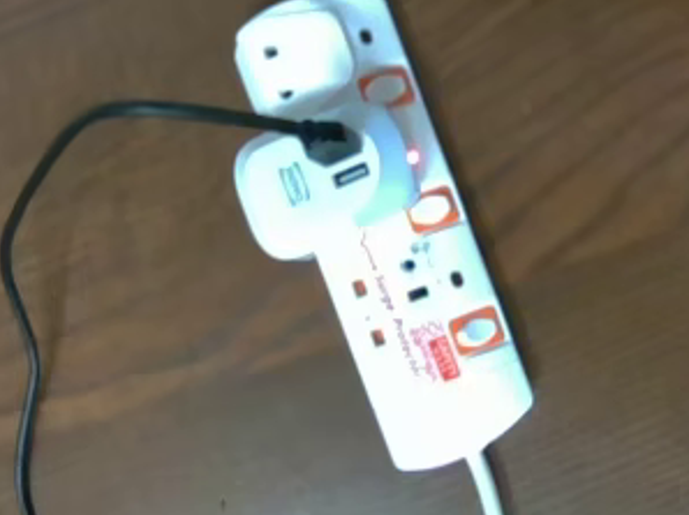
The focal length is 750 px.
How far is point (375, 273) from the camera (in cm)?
31.5
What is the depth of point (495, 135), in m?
0.33
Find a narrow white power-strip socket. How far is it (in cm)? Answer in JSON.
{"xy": [366, 209], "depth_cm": 28.5}
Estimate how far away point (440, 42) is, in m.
0.33
